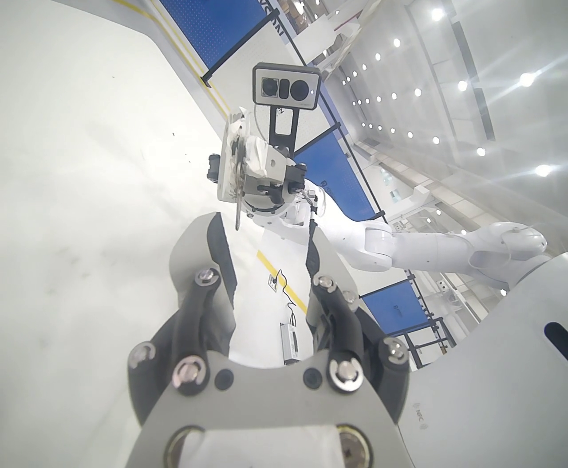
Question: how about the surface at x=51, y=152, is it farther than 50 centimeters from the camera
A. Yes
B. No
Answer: B

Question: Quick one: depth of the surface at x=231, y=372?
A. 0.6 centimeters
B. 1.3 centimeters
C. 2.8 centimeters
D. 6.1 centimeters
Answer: D

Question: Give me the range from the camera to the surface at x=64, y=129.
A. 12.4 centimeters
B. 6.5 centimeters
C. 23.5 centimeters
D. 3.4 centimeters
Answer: C

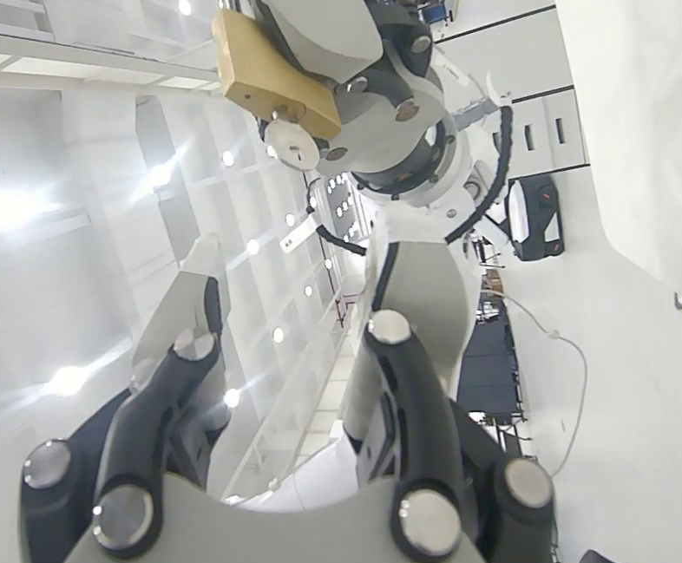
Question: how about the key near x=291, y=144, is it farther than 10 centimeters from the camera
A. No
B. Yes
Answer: B

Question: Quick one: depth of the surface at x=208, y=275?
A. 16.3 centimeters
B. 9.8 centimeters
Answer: B

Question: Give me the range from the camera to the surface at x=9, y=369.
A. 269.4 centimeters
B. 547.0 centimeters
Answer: A

